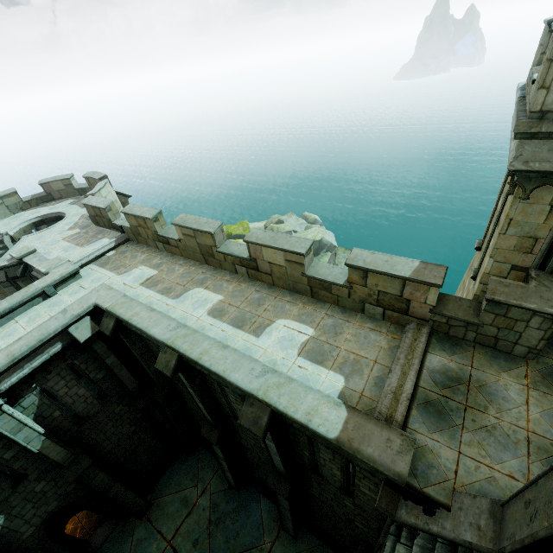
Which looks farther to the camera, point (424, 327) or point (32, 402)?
point (32, 402)

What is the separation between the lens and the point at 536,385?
229 inches

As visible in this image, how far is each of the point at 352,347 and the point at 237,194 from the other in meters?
74.0

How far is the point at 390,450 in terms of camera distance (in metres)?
4.99

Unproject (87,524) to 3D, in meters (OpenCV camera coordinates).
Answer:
(-9.11, 11.98, 13.34)

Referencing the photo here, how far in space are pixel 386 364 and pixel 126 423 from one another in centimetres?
1195

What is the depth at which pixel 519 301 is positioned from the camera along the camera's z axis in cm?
567

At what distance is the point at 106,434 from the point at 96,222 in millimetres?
10856

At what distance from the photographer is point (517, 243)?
240 inches

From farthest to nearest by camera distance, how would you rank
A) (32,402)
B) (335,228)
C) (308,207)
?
(308,207), (335,228), (32,402)

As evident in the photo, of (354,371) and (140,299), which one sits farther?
(140,299)

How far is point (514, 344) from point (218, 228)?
29.9 ft

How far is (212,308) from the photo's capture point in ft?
31.2

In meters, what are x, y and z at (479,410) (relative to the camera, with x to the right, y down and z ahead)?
(4.10, 2.72, 5.60)

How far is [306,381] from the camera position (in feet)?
22.7

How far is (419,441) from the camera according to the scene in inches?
210

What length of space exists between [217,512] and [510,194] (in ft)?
54.4

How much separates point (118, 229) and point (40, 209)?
34.2 ft

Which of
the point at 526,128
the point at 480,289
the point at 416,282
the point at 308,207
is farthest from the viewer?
the point at 308,207

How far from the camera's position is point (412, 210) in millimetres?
54938

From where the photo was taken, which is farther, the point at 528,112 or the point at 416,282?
the point at 416,282

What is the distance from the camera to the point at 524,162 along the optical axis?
5.05 metres

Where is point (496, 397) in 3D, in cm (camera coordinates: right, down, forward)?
(458, 251, 575)
